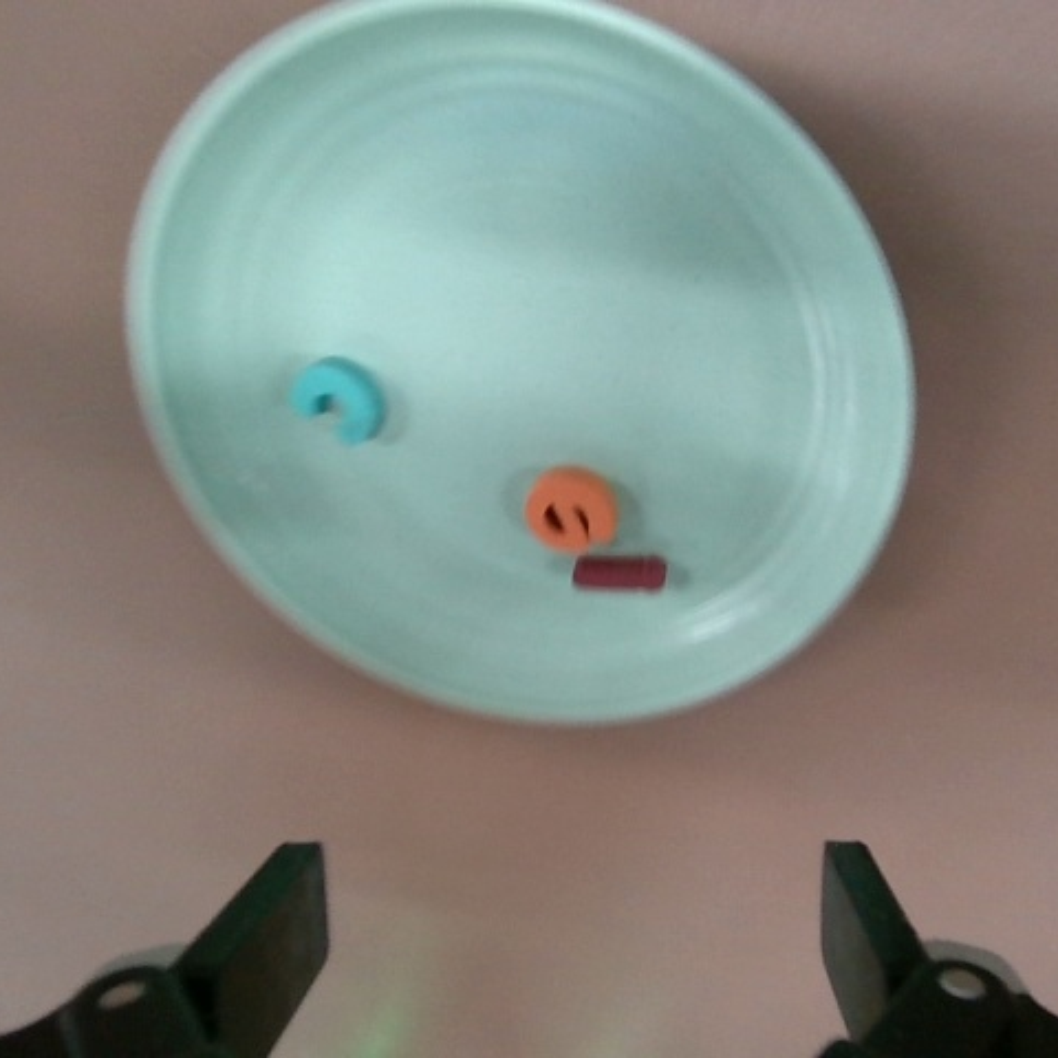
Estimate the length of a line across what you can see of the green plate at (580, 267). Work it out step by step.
Physical size ≈ 19.1 cm
Edges: (131, 361), (911, 361)
Size in pixels = 911 − 131 = 780 px
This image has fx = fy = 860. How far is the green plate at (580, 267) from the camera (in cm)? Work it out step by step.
Depth = focal length × physical size / size in pixels = 860 × 19.1 / 780 = 21.1 cm
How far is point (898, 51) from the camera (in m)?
0.183
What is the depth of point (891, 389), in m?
0.202
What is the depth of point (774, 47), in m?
0.186
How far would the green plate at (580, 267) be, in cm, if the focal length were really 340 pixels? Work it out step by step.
Depth = focal length × physical size / size in pixels = 340 × 19.1 / 780 = 8.3 cm
